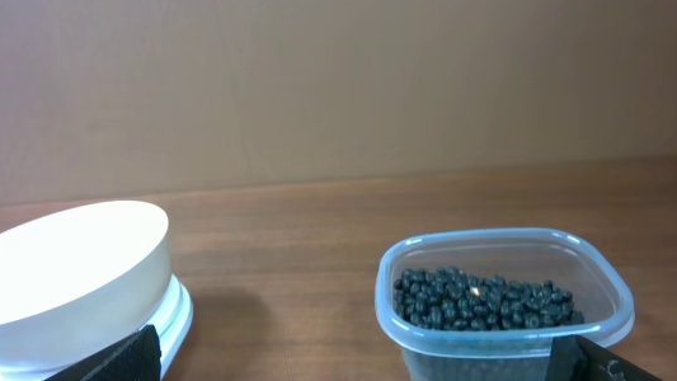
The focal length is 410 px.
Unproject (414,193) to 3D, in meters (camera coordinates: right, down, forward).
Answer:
(0.106, 0.005, 0.565)

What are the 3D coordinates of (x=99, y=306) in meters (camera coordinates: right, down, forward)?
(-0.156, 0.077, 0.275)

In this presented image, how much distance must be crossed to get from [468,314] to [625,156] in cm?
46.3

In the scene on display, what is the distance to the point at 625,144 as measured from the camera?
56.3 centimetres

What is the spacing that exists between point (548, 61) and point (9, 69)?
75.7cm

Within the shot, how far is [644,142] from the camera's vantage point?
559 millimetres

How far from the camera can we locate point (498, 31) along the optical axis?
0.521m

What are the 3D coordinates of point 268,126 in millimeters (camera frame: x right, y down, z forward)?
(-102, -94, 617)

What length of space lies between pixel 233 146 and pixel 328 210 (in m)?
0.193

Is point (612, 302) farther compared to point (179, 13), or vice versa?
point (179, 13)

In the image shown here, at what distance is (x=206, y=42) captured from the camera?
0.574 meters

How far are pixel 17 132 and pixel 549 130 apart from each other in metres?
0.806

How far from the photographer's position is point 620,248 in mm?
398

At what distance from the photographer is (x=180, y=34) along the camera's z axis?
22.58 inches

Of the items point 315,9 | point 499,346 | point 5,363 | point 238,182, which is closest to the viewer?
point 499,346

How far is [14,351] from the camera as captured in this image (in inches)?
10.42

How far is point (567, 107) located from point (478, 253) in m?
0.345

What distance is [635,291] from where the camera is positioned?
342 millimetres

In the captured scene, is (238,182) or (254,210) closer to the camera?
(254,210)

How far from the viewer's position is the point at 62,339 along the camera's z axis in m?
0.268

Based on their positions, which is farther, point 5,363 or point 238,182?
point 238,182

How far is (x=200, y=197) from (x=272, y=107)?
0.599 ft

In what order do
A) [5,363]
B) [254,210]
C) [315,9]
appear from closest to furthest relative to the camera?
[5,363]
[315,9]
[254,210]
